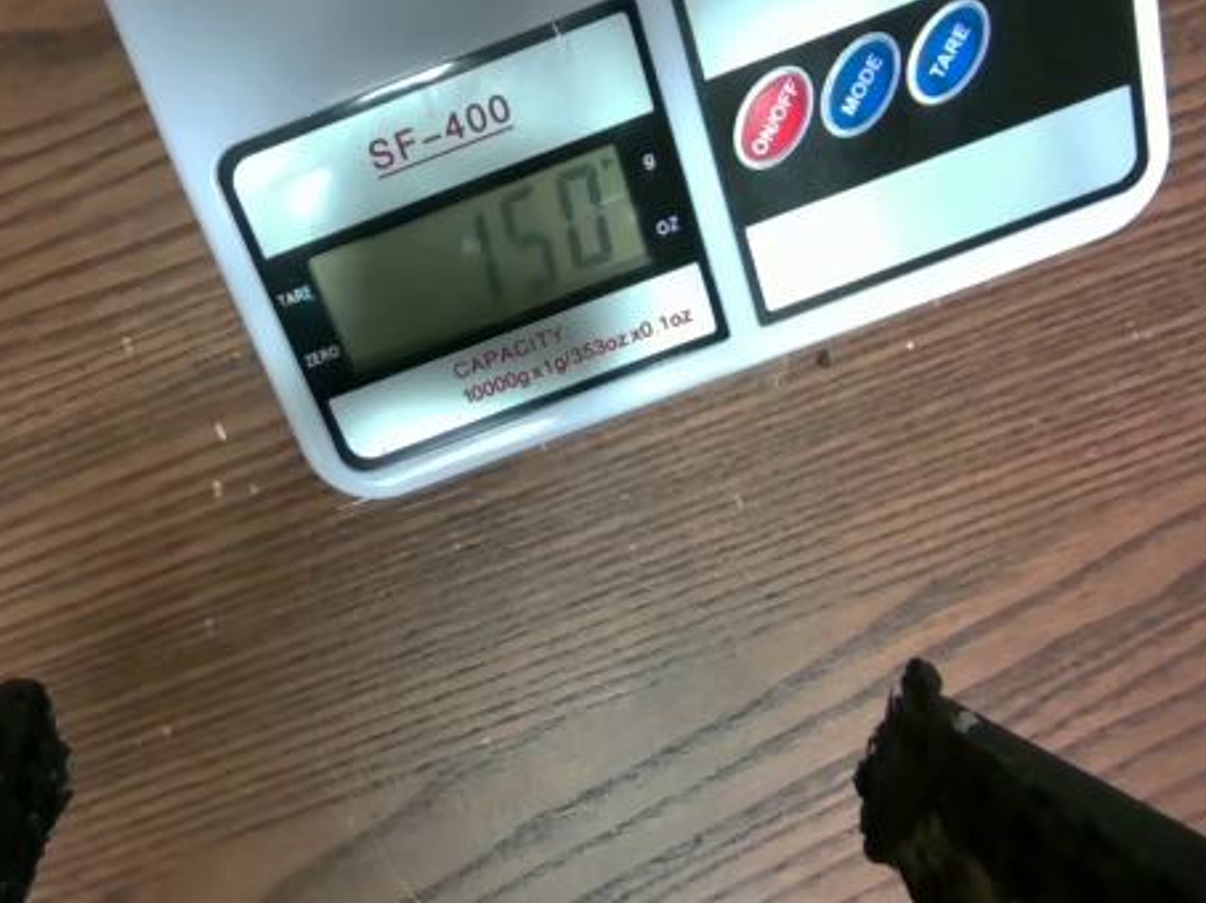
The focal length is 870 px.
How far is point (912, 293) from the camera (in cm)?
14.5
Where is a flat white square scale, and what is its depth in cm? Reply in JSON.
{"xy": [426, 25], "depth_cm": 12.8}
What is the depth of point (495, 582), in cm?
16.7
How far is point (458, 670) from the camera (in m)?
0.170
